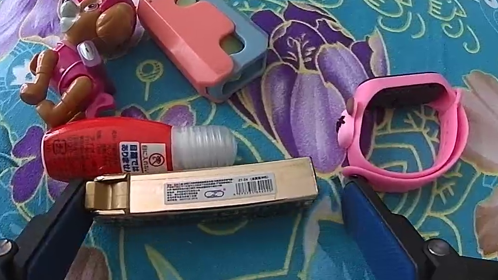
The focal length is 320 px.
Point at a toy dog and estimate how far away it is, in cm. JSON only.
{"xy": [86, 49], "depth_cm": 12.8}
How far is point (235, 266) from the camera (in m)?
0.101
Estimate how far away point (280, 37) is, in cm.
15.9
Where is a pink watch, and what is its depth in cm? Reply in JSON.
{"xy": [406, 131], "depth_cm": 12.4}
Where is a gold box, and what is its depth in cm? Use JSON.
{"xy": [202, 193], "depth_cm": 10.1}
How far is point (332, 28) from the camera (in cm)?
16.0
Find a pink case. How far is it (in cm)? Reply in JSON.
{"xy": [202, 44], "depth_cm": 13.6}
